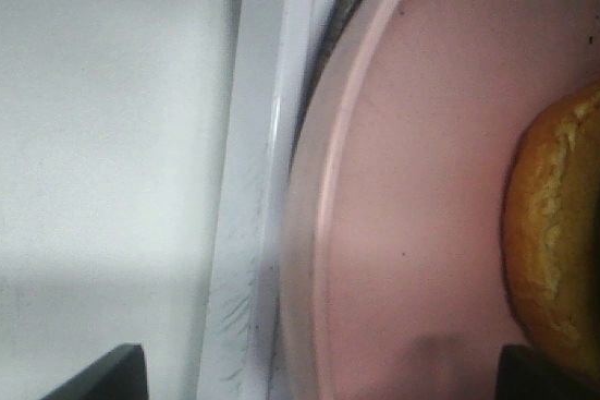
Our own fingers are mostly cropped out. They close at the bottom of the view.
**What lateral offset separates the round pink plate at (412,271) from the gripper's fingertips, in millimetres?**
I'd say 27 millimetres to the right.

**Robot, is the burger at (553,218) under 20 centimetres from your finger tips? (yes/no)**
Yes

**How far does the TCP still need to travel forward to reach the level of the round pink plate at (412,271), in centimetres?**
That'd be 4.9 centimetres.

